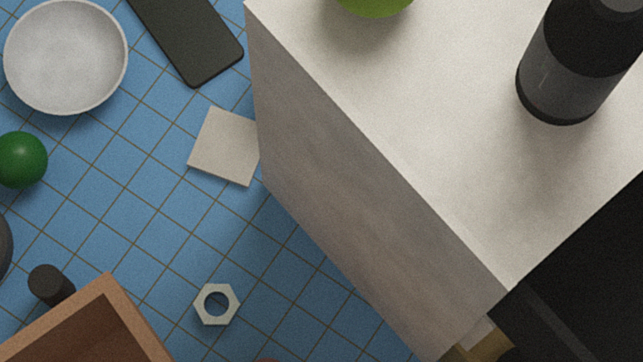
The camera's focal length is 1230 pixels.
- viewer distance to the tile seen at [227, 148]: 121 centimetres
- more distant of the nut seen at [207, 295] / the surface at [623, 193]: the nut seen at [207, 295]
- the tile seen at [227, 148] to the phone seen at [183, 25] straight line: 14 centimetres
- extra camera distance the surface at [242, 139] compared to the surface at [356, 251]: 17 centimetres
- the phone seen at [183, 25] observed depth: 124 centimetres
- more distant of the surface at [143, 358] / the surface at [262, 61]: the surface at [143, 358]
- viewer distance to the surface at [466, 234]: 73 centimetres
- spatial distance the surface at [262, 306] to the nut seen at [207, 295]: 6 centimetres
